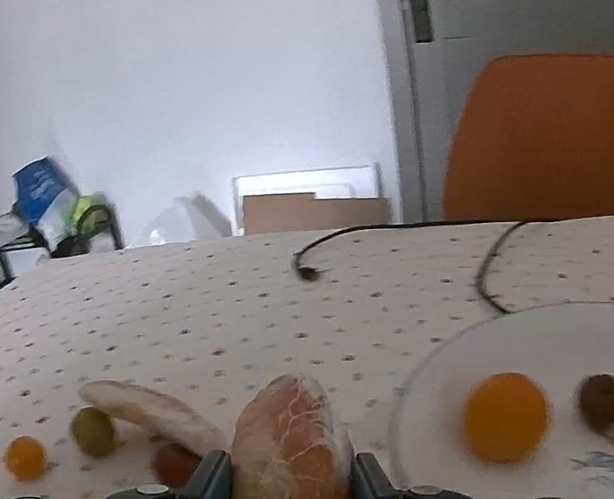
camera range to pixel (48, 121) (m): 1.94
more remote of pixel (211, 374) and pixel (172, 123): pixel (172, 123)
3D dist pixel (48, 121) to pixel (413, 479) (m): 2.07
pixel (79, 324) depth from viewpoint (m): 0.46
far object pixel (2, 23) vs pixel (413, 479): pixel (2, 23)
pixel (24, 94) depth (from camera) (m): 1.92
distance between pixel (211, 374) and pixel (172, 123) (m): 1.62
